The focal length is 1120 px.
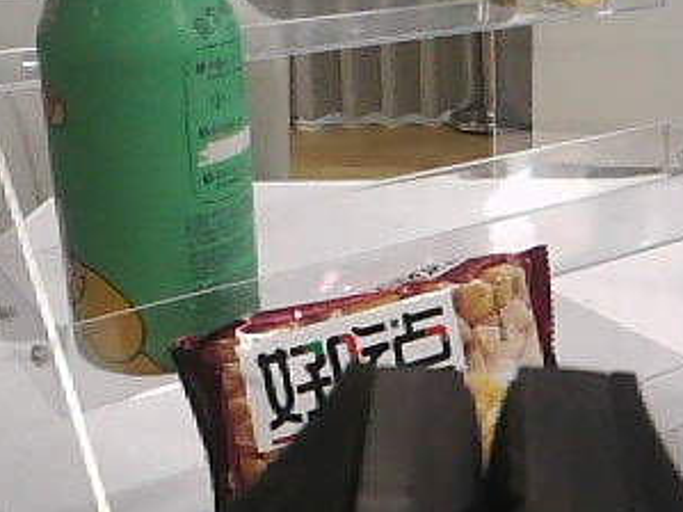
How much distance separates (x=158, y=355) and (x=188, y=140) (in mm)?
73

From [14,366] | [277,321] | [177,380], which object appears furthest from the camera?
[14,366]

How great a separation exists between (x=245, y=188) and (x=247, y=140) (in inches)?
0.66

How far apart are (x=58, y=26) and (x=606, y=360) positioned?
1.172 feet

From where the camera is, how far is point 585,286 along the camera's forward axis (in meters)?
0.709

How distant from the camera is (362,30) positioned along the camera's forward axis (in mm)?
477

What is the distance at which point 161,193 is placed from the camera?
14.77 inches

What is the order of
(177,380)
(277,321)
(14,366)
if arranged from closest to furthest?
1. (277,321)
2. (177,380)
3. (14,366)

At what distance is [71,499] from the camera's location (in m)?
0.518

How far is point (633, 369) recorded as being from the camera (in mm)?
593

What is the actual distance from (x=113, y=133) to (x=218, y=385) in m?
0.087

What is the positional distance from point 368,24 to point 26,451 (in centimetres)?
26.2

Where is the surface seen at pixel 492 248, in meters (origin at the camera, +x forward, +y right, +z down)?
(0.434, 0.059, -0.003)

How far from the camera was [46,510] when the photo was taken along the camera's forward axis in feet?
1.679

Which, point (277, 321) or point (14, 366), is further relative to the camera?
point (14, 366)

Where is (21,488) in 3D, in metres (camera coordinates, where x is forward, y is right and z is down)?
(0.532, -0.140, 0.102)

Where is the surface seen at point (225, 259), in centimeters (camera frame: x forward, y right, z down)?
(39.3, -3.9, 0.1)

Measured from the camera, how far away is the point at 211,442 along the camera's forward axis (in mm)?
362

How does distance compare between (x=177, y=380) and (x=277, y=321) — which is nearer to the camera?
(x=277, y=321)

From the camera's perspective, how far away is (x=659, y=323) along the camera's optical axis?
2.115ft

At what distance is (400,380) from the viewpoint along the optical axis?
0.109m

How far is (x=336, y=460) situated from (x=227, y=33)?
0.970 feet
